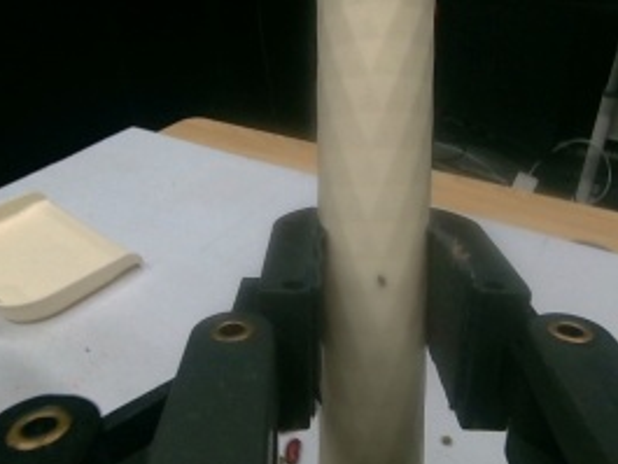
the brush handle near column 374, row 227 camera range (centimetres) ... 9.3
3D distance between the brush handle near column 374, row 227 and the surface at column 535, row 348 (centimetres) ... 3.5
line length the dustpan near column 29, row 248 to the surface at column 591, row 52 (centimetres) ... 157.8
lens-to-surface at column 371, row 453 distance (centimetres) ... 9.5
